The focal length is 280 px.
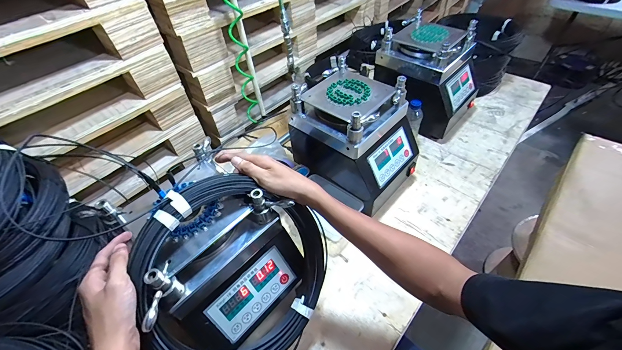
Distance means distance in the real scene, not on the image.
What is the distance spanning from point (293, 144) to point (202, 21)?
0.461 metres

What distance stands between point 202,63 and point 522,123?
110.0 centimetres

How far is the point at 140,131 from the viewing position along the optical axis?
936 millimetres

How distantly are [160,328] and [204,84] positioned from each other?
2.466 feet

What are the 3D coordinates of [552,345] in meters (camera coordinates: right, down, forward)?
(0.210, 0.148, 0.239)

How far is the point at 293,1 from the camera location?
102.6cm

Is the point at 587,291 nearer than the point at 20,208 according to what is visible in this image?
Yes

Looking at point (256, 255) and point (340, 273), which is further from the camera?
point (340, 273)

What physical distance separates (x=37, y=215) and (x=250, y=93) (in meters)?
0.729

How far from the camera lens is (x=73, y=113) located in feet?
2.677

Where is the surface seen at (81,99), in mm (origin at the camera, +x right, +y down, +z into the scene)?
(-681, -222, 816)

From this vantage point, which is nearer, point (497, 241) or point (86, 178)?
point (86, 178)

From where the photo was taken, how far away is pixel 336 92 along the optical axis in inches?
25.93

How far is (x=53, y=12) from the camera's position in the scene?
2.050 ft

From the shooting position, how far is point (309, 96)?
670 mm

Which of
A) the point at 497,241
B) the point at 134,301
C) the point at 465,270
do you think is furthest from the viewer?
the point at 497,241

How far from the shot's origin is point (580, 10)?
1706mm

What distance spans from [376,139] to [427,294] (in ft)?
1.464

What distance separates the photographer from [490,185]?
799 mm

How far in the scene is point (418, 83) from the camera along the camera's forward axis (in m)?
0.854

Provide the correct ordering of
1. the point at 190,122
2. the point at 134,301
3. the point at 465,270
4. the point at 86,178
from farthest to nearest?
the point at 190,122 → the point at 86,178 → the point at 465,270 → the point at 134,301

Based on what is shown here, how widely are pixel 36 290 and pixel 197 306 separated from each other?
0.322 m

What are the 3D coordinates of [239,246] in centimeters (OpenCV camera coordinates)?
(-11.7, 11.7, 44.8)
